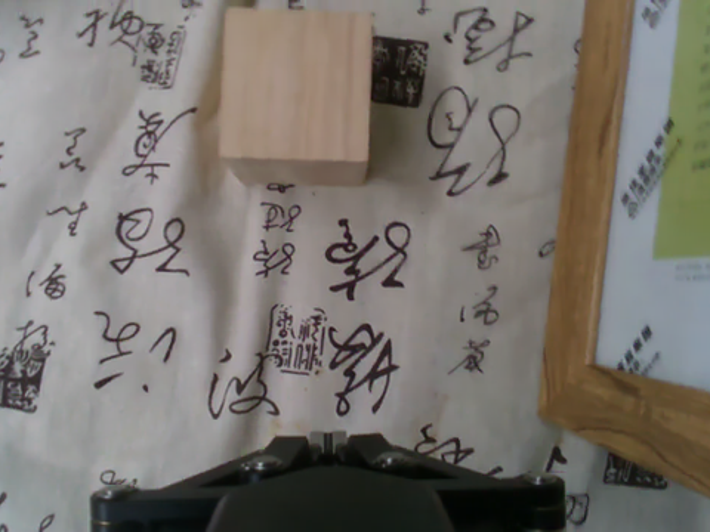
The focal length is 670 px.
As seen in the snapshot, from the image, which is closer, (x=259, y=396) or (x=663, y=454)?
(x=663, y=454)

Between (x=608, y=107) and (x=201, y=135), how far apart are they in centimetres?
18.7

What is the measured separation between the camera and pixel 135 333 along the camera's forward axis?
1.038 ft

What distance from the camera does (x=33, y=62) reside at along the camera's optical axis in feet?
1.055

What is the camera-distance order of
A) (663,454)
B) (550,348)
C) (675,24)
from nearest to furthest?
(663,454) → (675,24) → (550,348)

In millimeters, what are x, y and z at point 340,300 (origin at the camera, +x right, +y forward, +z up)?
(-7, 320, -17)

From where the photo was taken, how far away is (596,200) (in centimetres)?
30.0

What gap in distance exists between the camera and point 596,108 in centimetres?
30.8

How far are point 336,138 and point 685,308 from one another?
0.144m

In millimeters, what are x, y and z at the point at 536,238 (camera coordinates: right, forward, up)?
(87, 323, 13)

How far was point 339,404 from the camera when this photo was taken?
31.8 cm

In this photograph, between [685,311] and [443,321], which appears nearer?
[685,311]

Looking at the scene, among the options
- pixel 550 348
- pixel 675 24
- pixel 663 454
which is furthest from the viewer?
pixel 550 348

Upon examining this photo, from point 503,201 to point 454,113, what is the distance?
49mm

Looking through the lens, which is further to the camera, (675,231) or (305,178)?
(305,178)

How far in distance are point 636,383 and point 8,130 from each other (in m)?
0.301

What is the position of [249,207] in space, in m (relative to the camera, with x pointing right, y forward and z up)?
(-0.051, 0.321, 0.028)

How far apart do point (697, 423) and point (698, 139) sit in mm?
99

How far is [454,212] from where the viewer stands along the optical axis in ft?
1.059

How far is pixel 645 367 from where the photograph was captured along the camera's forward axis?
25.7 cm

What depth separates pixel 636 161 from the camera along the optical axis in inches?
11.01

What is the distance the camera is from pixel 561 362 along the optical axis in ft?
0.998

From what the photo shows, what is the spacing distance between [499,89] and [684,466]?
0.613 ft
